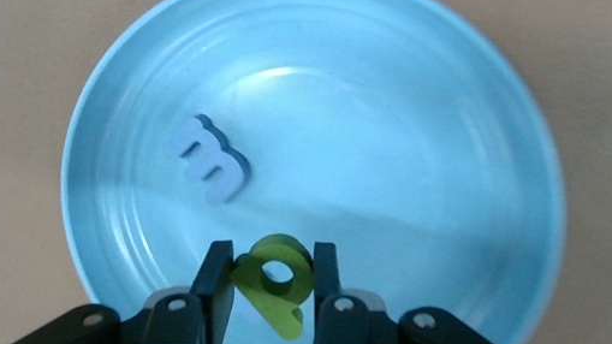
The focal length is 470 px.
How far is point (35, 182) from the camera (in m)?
0.224
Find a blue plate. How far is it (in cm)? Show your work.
Position in the image: (394, 141)
Endpoints: (69, 125), (559, 171)
Apparent size = √((559 - 69)² + (171 - 125)²) = 492 px
True size ≈ 18.8 cm
Depth = focal length × true size / apparent size = 470 × 18.8 / 492 = 18.0 cm
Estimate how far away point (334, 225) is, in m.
0.203
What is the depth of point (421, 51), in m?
0.174
